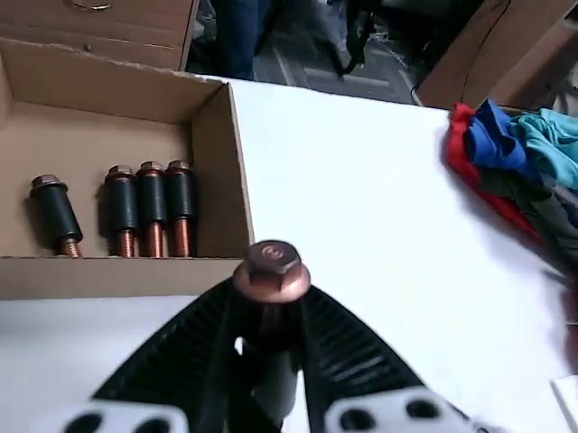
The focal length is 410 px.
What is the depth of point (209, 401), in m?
0.082
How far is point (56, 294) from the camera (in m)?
0.229
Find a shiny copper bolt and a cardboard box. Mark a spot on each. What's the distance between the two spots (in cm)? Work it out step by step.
Shiny copper bolt: pixel (149, 185), depth ≈ 29.5 cm
Cardboard box: pixel (81, 113), depth ≈ 32.2 cm
Difference across the image ≈ 8.5 cm
Depth difference = 32.2 - 29.5 = 2.7 cm
Total distance = √(difference across the image² + depth difference²) = √(8.5² + 2.7²) = 8.9 cm
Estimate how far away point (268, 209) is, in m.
0.330
